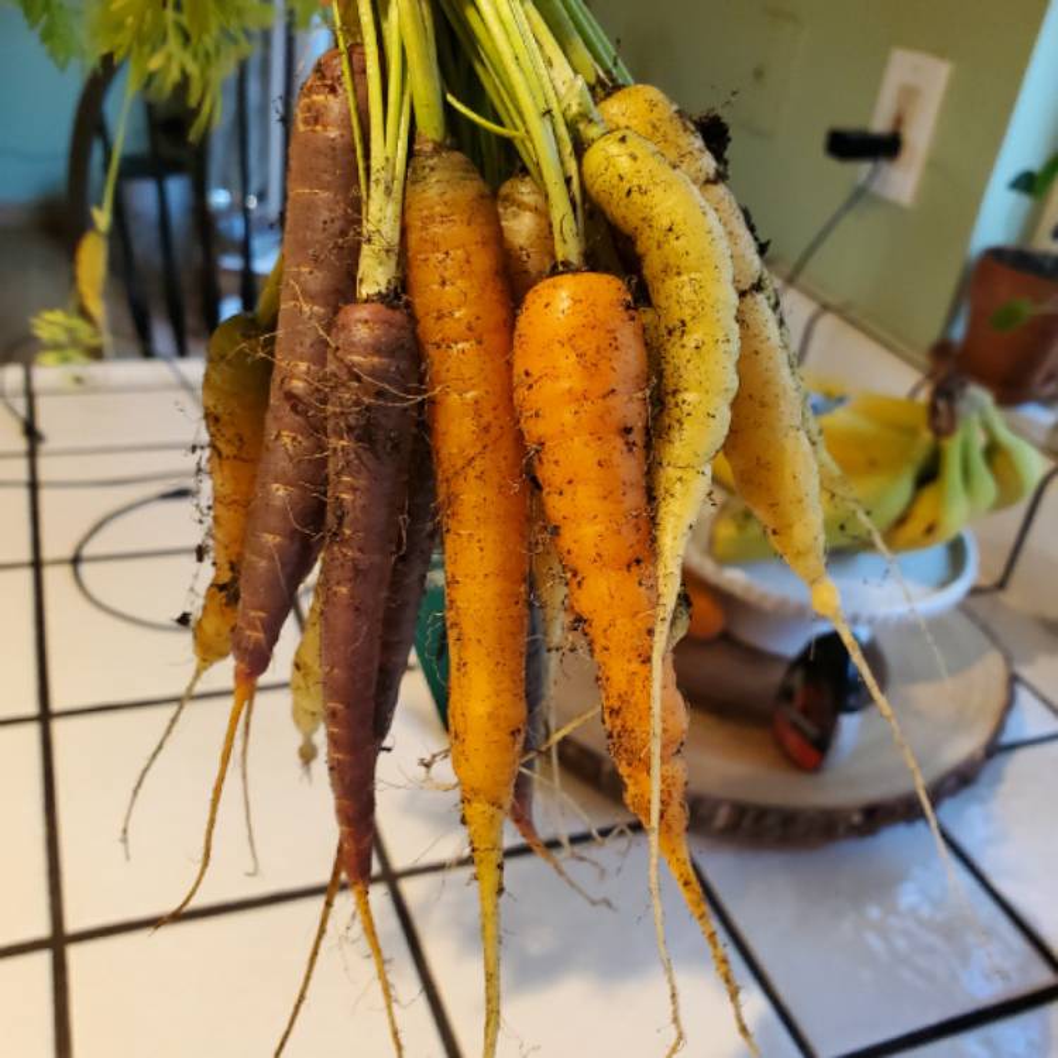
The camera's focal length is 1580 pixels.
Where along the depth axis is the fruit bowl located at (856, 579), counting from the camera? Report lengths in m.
approx. 1.226 meters
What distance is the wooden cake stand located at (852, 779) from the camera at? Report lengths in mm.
approx. 1152 millimeters
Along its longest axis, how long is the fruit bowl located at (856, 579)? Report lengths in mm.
approx. 214 millimeters
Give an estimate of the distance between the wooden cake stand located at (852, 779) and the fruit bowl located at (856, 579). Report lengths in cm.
approx. 16.3 centimeters
